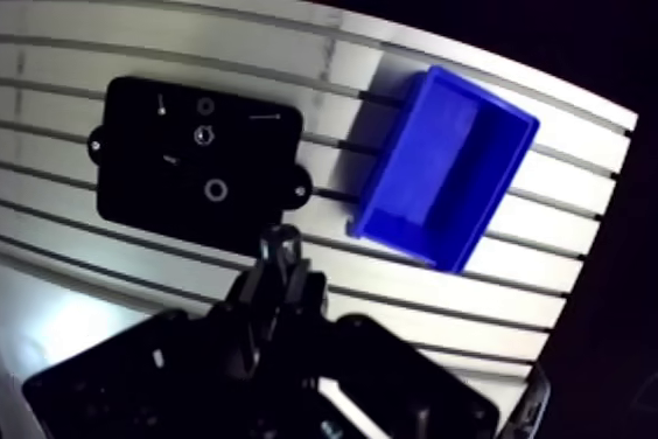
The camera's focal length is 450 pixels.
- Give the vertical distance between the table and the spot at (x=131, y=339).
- 31.9 centimetres
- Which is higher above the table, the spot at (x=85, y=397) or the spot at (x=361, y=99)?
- the spot at (x=85, y=397)
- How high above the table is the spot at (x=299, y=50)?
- 0.0 centimetres
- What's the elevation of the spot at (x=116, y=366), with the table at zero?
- 32.9 centimetres
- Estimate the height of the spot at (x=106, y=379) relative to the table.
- 33.3 centimetres
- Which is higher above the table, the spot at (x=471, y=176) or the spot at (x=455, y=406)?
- the spot at (x=455, y=406)
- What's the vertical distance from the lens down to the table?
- 41.7 centimetres
